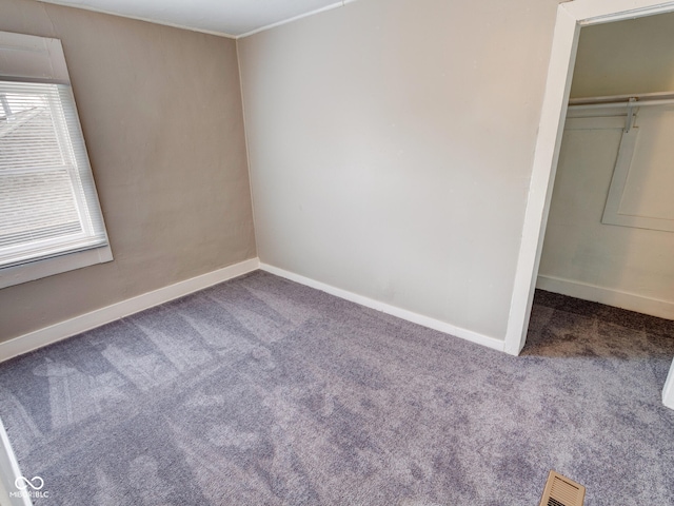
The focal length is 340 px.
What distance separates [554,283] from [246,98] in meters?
3.24

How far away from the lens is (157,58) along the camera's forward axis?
2617 mm

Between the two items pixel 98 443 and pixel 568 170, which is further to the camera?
pixel 568 170

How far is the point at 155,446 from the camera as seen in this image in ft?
5.30

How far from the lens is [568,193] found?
110 inches

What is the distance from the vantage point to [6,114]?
2064 millimetres

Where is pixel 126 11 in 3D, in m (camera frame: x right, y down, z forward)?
(-1.43, -1.64, 2.33)

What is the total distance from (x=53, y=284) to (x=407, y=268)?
99.1 inches

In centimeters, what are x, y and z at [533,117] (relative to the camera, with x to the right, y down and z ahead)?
(105, -73, 184)

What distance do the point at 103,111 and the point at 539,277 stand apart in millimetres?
3743

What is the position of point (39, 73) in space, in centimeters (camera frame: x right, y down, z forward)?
(-183, -111, 211)

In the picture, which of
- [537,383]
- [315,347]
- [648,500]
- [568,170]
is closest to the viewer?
[648,500]

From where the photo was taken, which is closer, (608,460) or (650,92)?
(608,460)

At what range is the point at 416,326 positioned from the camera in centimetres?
257

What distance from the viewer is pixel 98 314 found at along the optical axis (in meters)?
2.64

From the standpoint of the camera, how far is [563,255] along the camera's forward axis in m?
2.92

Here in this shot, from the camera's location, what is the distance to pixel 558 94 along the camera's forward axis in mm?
1742

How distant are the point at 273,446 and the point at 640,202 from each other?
2944 millimetres

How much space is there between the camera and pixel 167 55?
2.67 meters

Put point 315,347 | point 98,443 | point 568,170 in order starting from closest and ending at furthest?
point 98,443
point 315,347
point 568,170

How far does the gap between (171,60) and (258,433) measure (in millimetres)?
2757

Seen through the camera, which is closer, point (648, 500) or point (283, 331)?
point (648, 500)

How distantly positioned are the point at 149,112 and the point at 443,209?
234 cm
